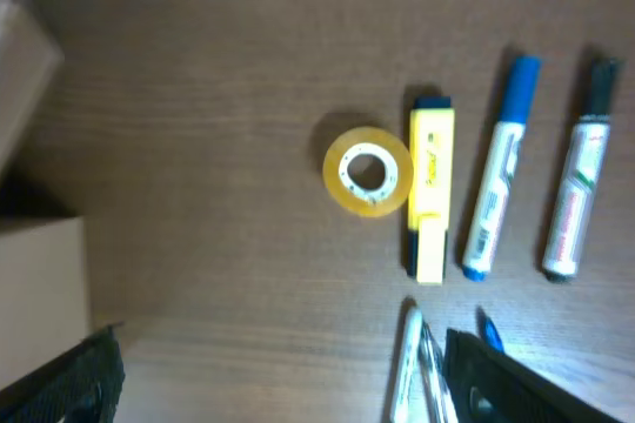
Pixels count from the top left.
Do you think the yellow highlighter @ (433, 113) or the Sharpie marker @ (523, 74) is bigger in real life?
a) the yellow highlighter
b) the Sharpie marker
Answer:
b) the Sharpie marker
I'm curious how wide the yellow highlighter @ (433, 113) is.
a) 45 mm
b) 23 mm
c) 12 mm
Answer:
b) 23 mm
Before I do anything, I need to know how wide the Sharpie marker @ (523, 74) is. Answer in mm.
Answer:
17 mm
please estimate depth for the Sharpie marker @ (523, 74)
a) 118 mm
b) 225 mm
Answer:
b) 225 mm
